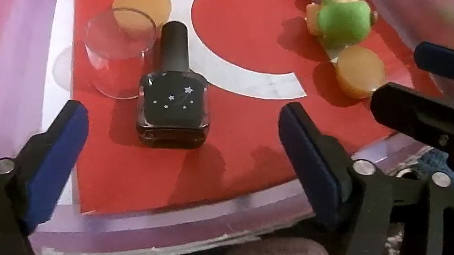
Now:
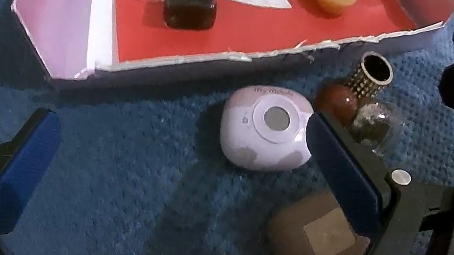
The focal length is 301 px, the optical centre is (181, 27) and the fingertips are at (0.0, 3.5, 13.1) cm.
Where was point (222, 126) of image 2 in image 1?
out of view
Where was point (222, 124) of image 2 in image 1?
out of view
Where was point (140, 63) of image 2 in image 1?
out of view
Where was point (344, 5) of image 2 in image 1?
[372, 90]
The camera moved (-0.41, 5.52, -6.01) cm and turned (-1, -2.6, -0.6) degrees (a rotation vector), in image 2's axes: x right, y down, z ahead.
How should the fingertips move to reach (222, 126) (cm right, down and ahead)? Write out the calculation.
Same point in image 1: out of view, so can't triangulate
Estimated depth ≈ 14.3 cm
Right of the camera ≈ 2.0 cm
Down from the camera ≈ 4.9 cm
Offset = (right, down, depth) - fingertips = (2.0, 4.9, 14.3) - (0.0, 3.5, 13.1) = (2.0, 1.4, 1.2) cm
If I closed now, would that point be between the fingertips? maybe
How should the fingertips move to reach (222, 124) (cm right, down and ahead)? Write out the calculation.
Same point in image 1: out of view, so can't triangulate
Estimated depth ≈ 14.3 cm
Right of the camera ≈ 2.0 cm
Down from the camera ≈ 4.8 cm
Offset = (right, down, depth) - fingertips = (2.0, 4.8, 14.3) - (0.0, 3.5, 13.1) = (2.0, 1.3, 1.2) cm
If I closed now, would that point be between the fingertips? maybe
